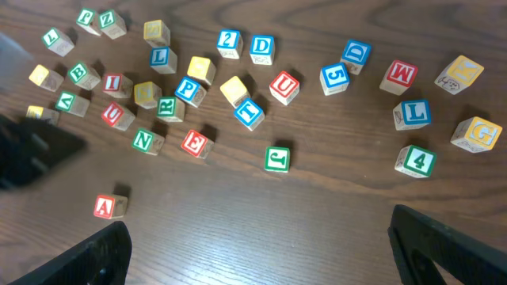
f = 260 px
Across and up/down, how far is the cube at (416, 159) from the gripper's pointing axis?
Right by 19.3cm and down by 7.3cm.
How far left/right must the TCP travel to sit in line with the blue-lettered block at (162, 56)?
Left by 13.7cm.
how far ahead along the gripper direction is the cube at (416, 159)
Approx. 19.4cm.
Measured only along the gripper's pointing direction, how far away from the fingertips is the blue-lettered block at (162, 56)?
Approx. 33.7cm.
